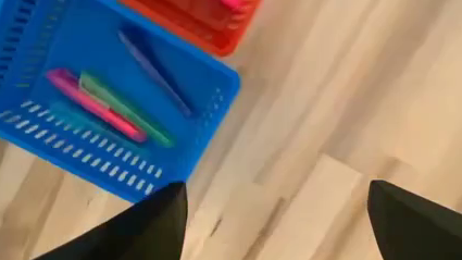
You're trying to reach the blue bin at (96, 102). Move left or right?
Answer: left
